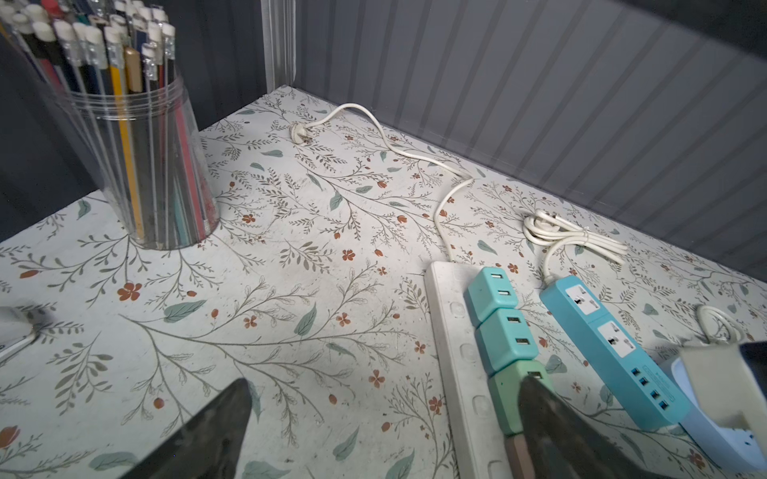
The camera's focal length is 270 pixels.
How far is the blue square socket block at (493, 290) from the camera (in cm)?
26.5
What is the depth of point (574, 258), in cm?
43.5
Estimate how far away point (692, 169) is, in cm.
48.5
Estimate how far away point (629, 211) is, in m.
0.57
